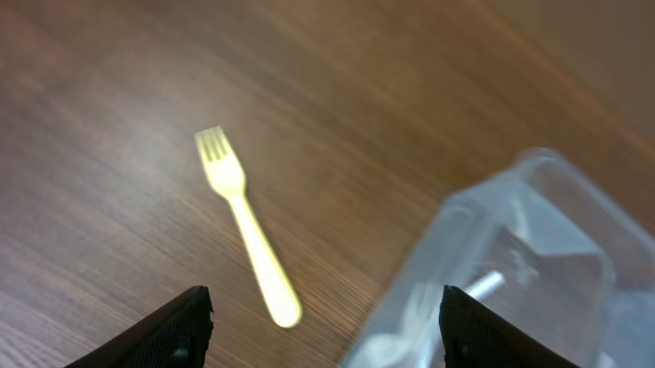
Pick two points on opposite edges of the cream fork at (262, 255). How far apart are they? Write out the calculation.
Physical size ≈ 16.6 cm
Endpoints: (204, 130), (295, 324)
Apparent size = √((295 - 204)² + (324 - 130)²) = 214 px
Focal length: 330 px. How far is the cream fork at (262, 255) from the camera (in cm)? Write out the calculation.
Depth = focal length · physical size / apparent size = 330 · 16.6 / 214 = 25.6 cm
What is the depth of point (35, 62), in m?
0.248
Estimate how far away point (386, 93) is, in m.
0.319
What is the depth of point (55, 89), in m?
0.247
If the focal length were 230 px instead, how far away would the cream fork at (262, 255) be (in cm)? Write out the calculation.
Depth = focal length · physical size / apparent size = 230 · 16.6 / 214 = 17.8 cm
